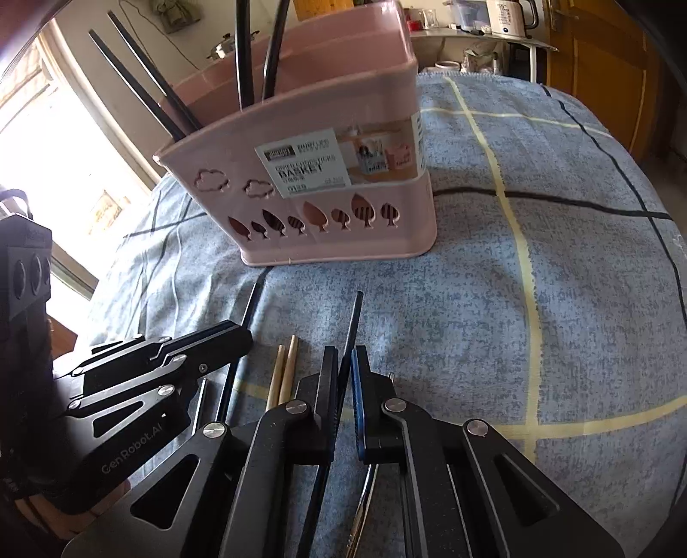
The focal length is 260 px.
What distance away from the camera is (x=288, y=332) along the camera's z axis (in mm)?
153

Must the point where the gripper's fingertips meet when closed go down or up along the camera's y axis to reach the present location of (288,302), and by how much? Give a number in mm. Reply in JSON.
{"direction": "up", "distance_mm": 27}

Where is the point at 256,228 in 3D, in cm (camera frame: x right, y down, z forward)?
(-5.7, -4.0, 16.6)

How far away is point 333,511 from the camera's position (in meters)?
0.095

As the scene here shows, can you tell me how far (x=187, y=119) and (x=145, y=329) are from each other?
18.5 centimetres

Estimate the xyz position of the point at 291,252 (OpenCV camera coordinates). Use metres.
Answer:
(-0.034, -0.024, 0.175)

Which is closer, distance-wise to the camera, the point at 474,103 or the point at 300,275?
the point at 300,275

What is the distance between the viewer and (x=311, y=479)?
107 mm

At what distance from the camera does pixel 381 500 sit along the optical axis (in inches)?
3.65

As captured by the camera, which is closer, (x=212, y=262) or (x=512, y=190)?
(x=512, y=190)

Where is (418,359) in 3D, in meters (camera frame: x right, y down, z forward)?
(0.038, 0.035, 0.123)

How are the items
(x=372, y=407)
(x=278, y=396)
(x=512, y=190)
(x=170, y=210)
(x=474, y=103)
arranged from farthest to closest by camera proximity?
(x=170, y=210) → (x=474, y=103) → (x=512, y=190) → (x=278, y=396) → (x=372, y=407)

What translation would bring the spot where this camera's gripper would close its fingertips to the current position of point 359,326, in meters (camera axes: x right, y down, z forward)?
(0.008, -0.016, 0.013)

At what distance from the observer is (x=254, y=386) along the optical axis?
0.462 ft

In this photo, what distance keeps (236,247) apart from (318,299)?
0.332 feet

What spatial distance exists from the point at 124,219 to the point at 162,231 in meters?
3.509

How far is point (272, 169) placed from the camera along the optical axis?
0.383ft

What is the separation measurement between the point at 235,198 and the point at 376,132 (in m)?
0.089

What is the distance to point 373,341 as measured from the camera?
136mm

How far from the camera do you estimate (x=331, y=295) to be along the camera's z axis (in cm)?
15.7

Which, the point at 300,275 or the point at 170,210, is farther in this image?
the point at 170,210

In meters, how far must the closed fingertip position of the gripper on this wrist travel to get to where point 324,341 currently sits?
0.019

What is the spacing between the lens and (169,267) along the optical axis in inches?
8.98

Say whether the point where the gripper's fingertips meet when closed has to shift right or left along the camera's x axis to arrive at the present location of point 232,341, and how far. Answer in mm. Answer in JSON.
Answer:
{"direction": "left", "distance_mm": 62}

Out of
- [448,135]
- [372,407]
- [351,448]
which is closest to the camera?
[372,407]

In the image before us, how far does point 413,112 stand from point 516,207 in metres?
0.111
